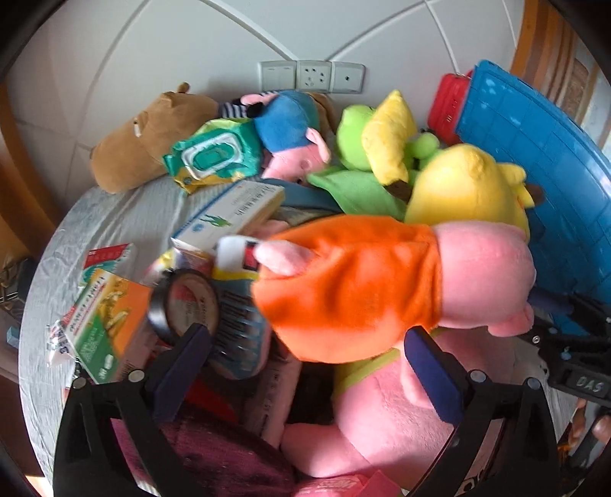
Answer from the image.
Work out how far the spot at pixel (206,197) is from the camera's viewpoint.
roughly 355 mm
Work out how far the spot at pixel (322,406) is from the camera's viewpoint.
roughly 183 mm
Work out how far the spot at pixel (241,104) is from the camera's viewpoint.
roughly 324 mm
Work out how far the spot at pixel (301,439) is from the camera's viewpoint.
roughly 143 mm
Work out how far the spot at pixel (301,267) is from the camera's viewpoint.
roughly 114 mm
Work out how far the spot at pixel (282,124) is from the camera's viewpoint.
roughly 293 mm
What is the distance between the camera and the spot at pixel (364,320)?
roughly 112 mm
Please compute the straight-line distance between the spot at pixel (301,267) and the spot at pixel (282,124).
roughly 266 mm
